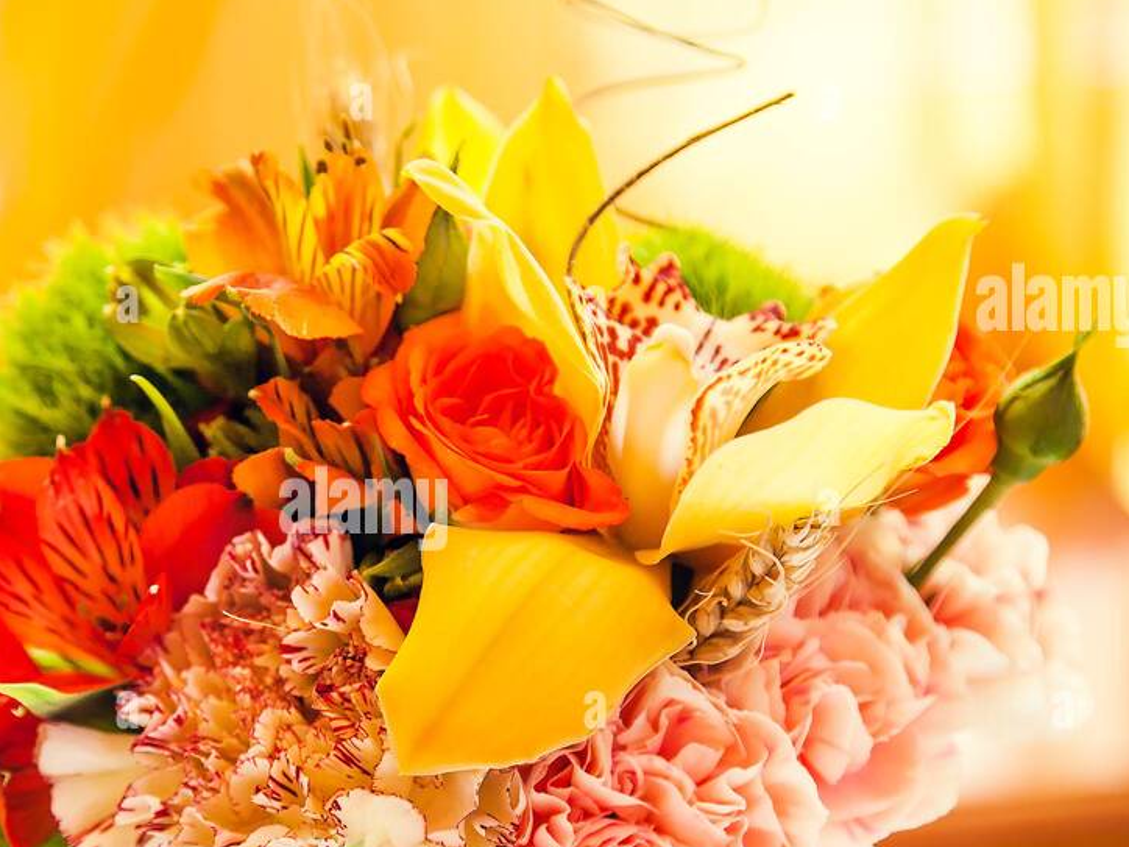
Operator: how far away is the red alstroemeria at <36, 613> from the camera in this shot
Robot: Roughly 17.6in.
Operator: With the gripper opened to 1in, will the yellow lily petal at <520, 644> fit between the fingers? Write 1 for yes and 0 for no.
Robot: 0
Operator: Estimate the real-world distance between the pink carnation cluster at <763, 780> and the red alstroemeria at <36, 613>.
Robot: roughly 5.4in
